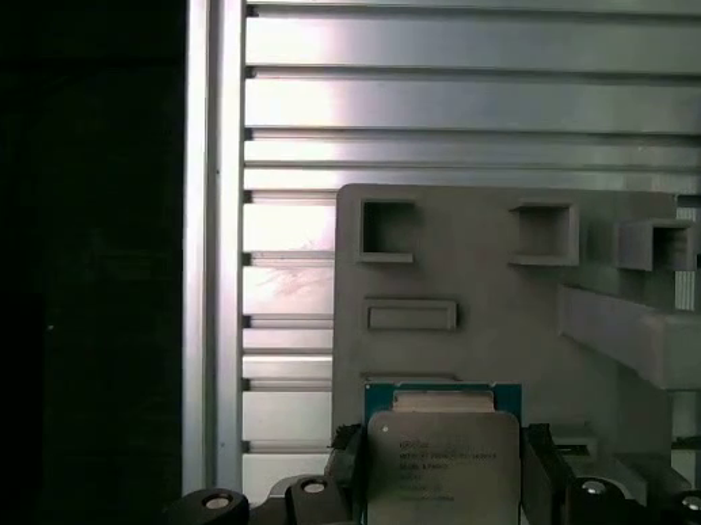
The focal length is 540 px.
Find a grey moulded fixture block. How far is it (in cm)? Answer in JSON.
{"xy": [650, 244], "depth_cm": 30.2}
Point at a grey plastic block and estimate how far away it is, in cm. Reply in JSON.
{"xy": [674, 349], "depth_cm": 20.1}
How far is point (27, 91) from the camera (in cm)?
115.4
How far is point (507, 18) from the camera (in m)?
0.35
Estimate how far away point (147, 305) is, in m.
1.17
